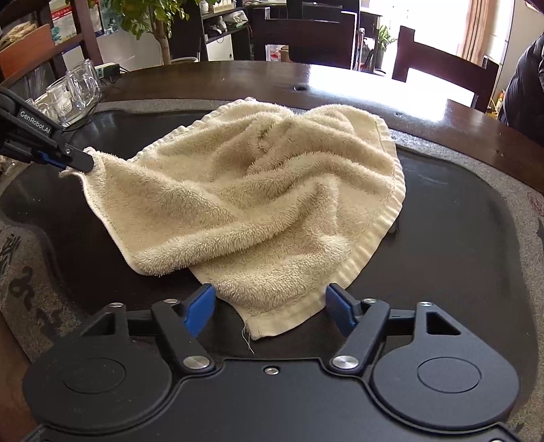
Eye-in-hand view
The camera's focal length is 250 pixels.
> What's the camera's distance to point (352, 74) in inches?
15.4 inches
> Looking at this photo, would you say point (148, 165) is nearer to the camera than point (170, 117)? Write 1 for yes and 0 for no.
1
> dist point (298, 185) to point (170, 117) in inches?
9.5 inches
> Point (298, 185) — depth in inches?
7.9 inches
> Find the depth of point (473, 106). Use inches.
24.6 inches
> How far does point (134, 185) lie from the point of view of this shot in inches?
7.0 inches
